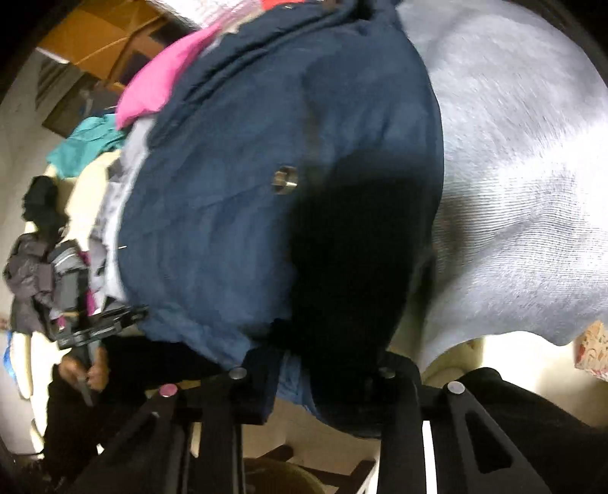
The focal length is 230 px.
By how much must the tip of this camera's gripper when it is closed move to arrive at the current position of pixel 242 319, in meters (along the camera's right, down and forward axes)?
(-0.040, -0.006, 0.002)

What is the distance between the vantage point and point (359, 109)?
9.5 cm

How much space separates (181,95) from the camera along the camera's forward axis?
0.25 m

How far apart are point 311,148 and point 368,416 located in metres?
0.12

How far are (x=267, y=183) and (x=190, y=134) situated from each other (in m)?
0.16

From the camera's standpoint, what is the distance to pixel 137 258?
0.714 ft

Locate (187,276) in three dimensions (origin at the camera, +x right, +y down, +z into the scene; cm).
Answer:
(-9.2, 0.7, 16.1)

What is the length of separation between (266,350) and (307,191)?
0.245 feet

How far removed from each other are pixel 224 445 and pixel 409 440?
5.0 cm

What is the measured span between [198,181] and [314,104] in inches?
4.17

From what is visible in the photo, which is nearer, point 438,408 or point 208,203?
point 438,408

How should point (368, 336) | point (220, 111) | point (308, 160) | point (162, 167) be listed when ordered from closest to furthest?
1. point (368, 336)
2. point (308, 160)
3. point (220, 111)
4. point (162, 167)

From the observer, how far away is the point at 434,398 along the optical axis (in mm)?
66

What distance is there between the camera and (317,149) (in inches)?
4.19

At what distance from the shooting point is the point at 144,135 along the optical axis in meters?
0.58

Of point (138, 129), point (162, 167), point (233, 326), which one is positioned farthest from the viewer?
point (138, 129)

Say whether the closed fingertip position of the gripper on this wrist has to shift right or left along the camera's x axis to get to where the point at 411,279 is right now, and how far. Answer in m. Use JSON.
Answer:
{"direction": "right", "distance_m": 0.039}

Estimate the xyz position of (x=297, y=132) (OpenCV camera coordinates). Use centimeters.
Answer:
(-0.6, -7.5, 11.4)

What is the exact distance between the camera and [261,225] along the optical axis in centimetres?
11.8

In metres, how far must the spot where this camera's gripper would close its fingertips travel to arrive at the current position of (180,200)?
0.15

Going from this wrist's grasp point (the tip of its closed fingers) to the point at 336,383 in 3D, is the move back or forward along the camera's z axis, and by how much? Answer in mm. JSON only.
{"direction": "back", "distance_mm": 45}

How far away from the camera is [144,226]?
0.21 m

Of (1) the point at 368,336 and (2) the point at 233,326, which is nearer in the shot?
(1) the point at 368,336

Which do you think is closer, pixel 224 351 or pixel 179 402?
pixel 179 402

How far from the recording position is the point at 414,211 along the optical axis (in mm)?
86

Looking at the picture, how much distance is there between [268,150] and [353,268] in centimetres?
8.7

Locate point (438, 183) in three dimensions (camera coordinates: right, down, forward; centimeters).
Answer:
(5.5, -3.5, 8.3)
